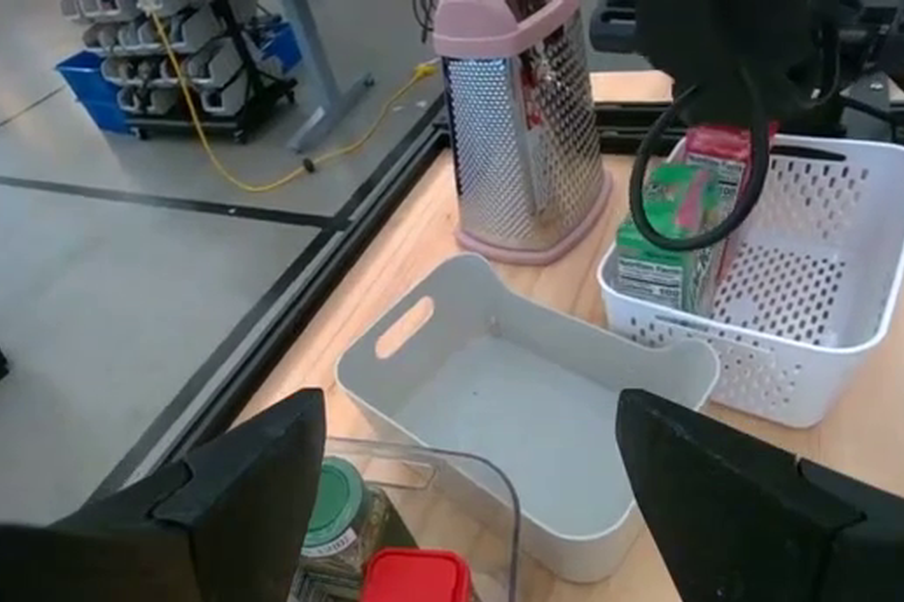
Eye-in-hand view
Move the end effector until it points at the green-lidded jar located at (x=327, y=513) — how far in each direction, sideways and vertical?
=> About 5.4cm left and 11.4cm down.
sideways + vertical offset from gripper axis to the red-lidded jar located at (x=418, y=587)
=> Move 1.3cm left and 13.9cm down to align with the red-lidded jar located at (x=418, y=587).
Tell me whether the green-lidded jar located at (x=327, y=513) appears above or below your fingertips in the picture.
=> In the picture, the green-lidded jar located at (x=327, y=513) is below the fingertips.
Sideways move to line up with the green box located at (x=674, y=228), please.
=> I'd say 12.7cm right.
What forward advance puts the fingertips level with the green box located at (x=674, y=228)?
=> 21.4cm or so.
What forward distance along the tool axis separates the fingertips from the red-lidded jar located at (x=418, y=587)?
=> 9.6cm or so.
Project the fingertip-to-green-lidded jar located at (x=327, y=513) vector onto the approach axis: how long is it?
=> Roughly 11.3cm.
